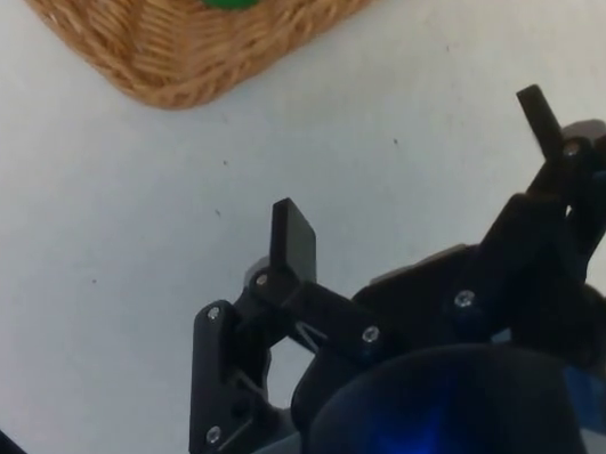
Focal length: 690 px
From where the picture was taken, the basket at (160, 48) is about 35.0 centimetres away.
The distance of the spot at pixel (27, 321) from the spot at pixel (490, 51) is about 38.5 centimetres.
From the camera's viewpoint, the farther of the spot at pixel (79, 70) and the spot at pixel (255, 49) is the spot at pixel (79, 70).
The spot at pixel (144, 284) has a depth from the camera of 50.6 centimetres.
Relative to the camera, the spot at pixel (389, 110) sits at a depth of 41.1 centimetres.
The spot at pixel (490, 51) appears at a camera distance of 38.6 centimetres.
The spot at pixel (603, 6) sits 36.7 centimetres from the camera.
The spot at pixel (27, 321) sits 53.5 centimetres from the camera.
